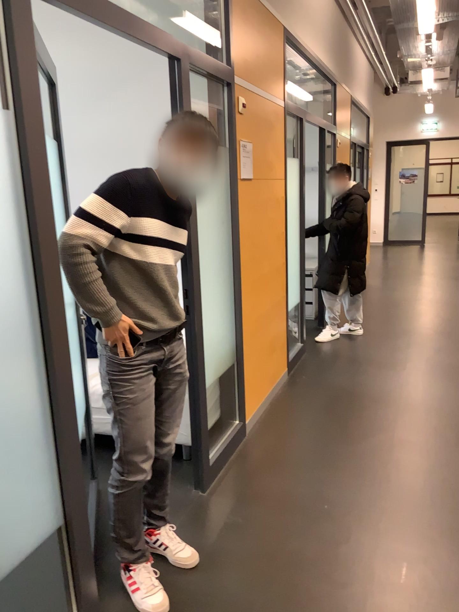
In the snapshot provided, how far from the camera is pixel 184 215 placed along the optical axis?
1.86m

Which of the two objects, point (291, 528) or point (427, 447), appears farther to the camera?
point (427, 447)

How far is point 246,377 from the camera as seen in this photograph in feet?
10.8

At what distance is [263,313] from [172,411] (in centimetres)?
155

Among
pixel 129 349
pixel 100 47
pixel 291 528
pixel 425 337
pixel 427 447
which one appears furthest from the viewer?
pixel 425 337

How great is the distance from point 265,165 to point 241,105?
0.47 m

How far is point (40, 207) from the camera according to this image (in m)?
1.43

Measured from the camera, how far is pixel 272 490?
8.53ft

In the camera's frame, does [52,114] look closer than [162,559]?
Yes

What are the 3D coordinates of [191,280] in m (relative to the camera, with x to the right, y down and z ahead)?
(-0.17, -0.09, 2.30)

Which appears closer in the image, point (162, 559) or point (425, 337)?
point (162, 559)

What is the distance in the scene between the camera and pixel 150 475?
2066 millimetres

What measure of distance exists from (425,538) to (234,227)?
1808 mm

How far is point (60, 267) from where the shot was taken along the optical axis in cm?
158

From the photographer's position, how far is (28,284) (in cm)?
144

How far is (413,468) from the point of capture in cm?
274

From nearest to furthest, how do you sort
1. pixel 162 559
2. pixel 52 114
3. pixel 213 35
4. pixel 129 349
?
pixel 52 114, pixel 129 349, pixel 162 559, pixel 213 35

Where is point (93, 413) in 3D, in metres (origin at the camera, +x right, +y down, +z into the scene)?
(-0.70, 0.59, 2.64)

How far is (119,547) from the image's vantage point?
199 cm

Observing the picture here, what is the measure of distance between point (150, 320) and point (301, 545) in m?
1.20

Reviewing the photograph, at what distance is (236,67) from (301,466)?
225 cm

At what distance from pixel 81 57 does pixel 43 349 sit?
9.13 feet

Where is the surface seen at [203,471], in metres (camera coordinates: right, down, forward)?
(-0.13, 0.89, 2.64)
